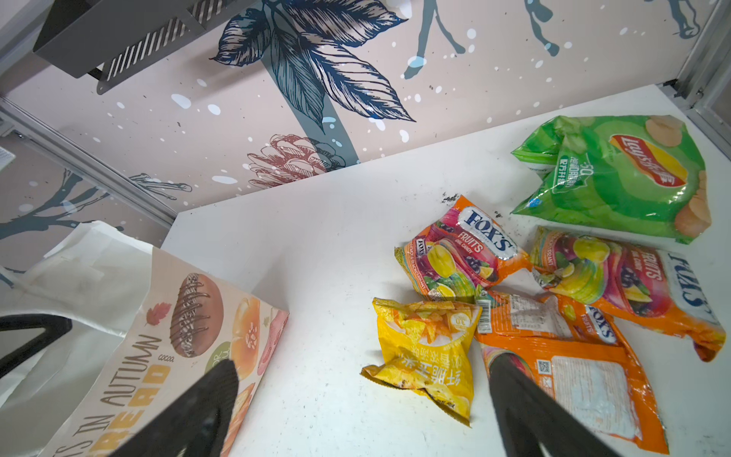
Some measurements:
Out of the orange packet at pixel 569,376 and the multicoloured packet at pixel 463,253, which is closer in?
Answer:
The orange packet.
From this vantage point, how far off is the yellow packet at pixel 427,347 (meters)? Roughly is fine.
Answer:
Approx. 0.29 m.
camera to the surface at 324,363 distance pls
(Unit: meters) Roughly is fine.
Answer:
Approx. 0.38 m.
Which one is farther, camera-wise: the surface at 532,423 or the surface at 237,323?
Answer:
The surface at 237,323.
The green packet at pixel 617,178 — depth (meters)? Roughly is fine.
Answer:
Approx. 0.27 m.
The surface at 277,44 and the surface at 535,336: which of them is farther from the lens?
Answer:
The surface at 277,44.
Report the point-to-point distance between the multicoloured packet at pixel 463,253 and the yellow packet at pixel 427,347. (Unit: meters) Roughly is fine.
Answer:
Approx. 0.12 m.
